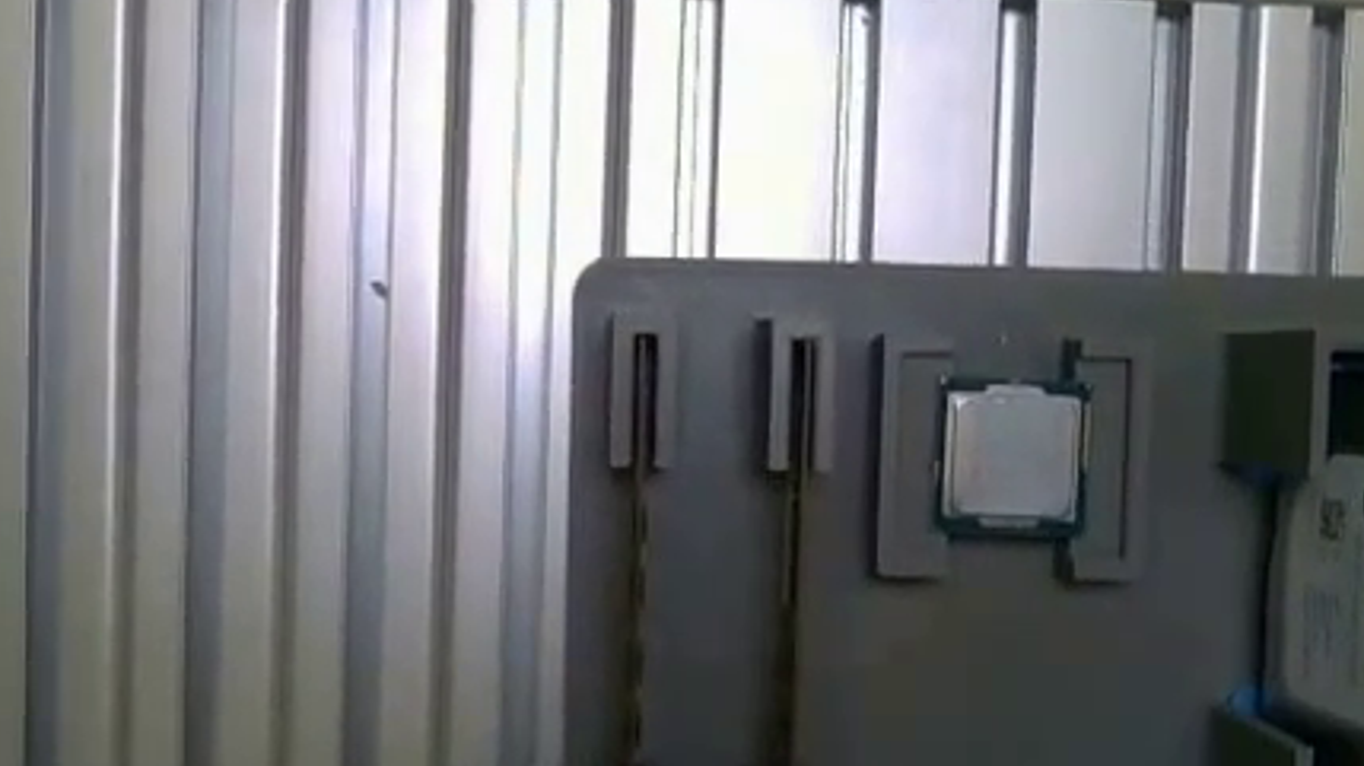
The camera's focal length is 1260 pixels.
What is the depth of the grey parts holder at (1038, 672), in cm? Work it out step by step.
Actual size ≈ 16.8 cm
Edge pixels: (567, 668), (1241, 685)
Size in the image = sqrt((1241 - 567)^2 + (685 - 668)^2) = 674 px
Depth = focal length * actual size / size in the image = 1260 * 16.8 / 674 = 31.4 cm
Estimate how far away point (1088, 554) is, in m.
0.300
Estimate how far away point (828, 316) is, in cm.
30.4
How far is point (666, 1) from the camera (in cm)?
30.8
